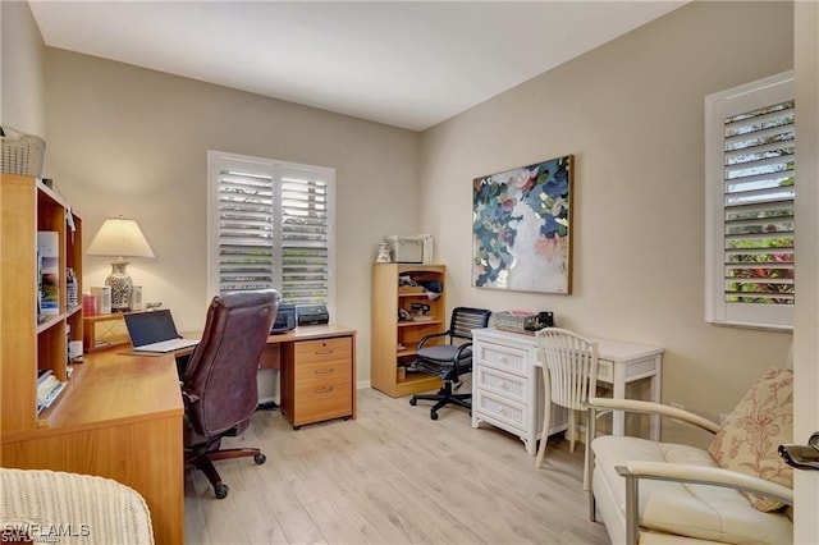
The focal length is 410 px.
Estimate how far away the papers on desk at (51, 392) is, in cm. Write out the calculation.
Endpoints: (42, 371), (42, 411)
Actual span ≈ 16.0 cm
Apparent span = 411 - 371 = 40 px
Depth = focal length × actual span / apparent span = 410 × 16.0 / 40 = 164.0 cm
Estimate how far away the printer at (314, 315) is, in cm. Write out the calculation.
Endpoints: (296, 315), (329, 314)
Actual span ≈ 30.0 cm
Apparent span = √((329 - 296)² + (315 - 314)²) = 33 px
Depth = focal length × actual span / apparent span = 410 × 30.0 / 33 = 372.7 cm
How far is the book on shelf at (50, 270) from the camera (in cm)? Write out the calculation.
Endpoints: (48, 230), (48, 317)
Actual span ≈ 36.1 cm
Apparent span = 317 - 230 = 87 px
Depth = focal length × actual span / apparent span = 410 × 36.1 / 87 = 170.1 cm
